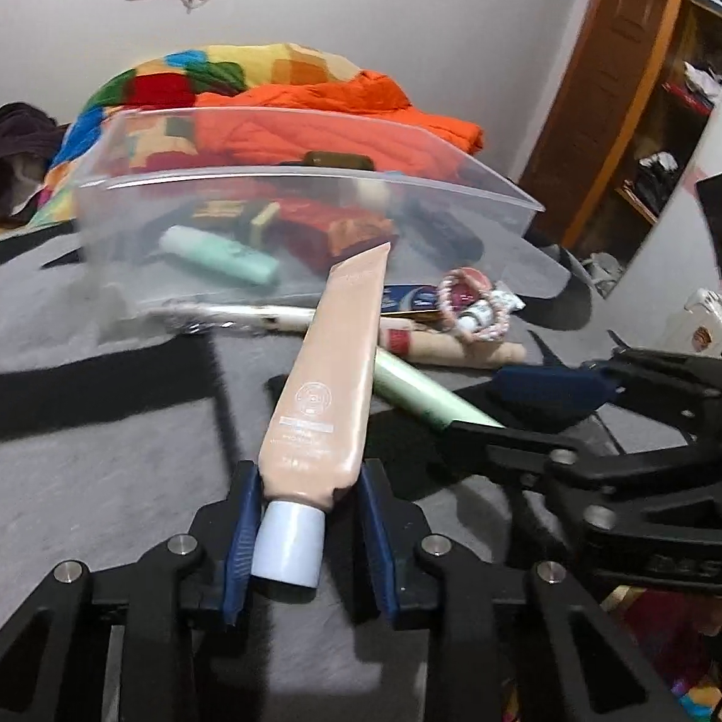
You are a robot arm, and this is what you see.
How far into the scene is the orange jacket seen at (330, 103), counting from the camera? It may not be in the frame, in which case answer skip.

54.5 cm

Give a pixel on a beige tube, and its distance along the optical axis in centimeters. It may not be in the frame, in which case answer skip.

(336, 377), 13.7 cm

